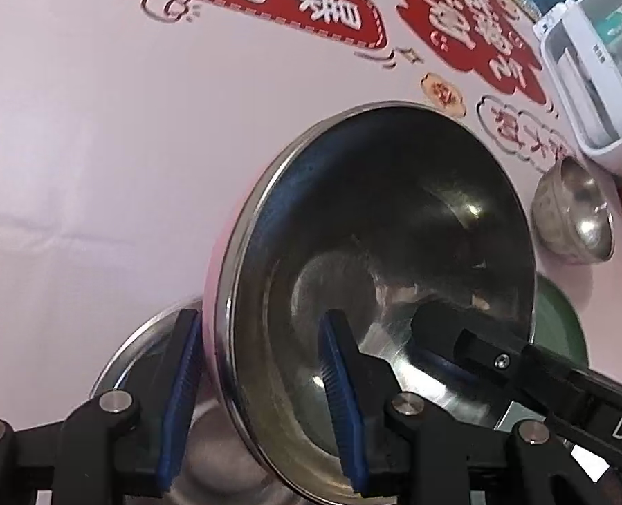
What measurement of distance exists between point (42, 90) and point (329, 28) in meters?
0.248

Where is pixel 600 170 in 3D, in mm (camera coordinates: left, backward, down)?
(-450, -537, -111)

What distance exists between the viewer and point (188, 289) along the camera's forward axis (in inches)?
8.65

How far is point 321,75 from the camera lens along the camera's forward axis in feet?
1.035

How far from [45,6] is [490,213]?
312 millimetres

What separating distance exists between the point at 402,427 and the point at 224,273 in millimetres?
53

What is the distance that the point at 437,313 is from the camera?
0.503ft

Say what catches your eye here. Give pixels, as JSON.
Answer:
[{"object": "small steel bowl", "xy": [573, 211]}]

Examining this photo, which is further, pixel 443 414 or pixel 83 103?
pixel 83 103

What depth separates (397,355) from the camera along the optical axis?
0.534ft

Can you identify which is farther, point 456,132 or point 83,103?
point 83,103

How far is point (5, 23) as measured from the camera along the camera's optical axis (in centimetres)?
20.7

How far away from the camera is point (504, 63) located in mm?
488

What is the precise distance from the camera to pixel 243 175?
256 mm

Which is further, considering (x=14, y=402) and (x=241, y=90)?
(x=241, y=90)

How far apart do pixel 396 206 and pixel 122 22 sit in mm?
240

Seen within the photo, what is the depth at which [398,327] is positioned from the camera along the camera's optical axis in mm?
168

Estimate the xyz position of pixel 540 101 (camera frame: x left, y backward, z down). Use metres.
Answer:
(-0.325, -0.502, -0.197)
